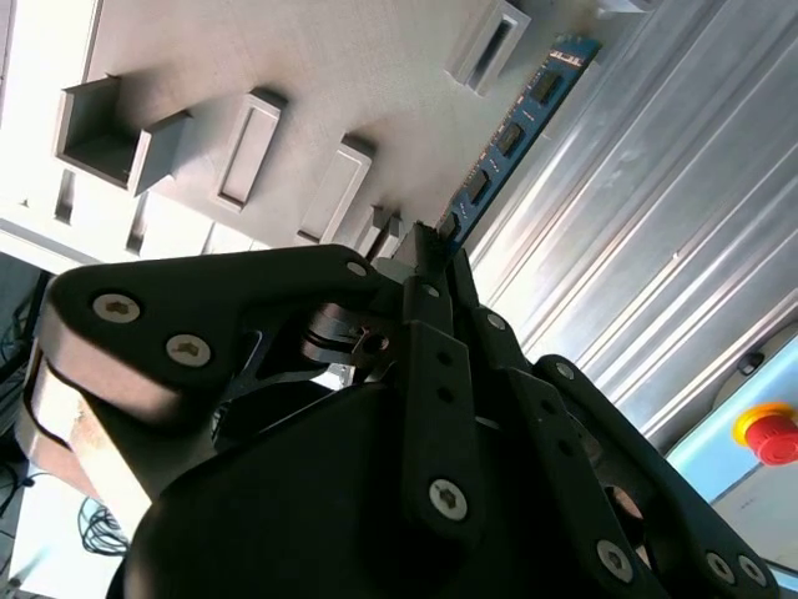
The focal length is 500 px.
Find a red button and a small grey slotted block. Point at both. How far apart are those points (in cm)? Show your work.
Red button: at (771, 436), depth ≈ 28.1 cm
Small grey slotted block: at (92, 144), depth ≈ 22.9 cm
Gap across the image ≈ 38.9 cm
Depth gap = 28.1 − 22.9 = 5.2 cm
Total distance = √(gap across the image² + depth gap²) = √(38.9² + 5.2²) = 39.2 cm
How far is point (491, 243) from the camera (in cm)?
27.8
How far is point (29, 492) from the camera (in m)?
1.505
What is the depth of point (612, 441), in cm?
10.7
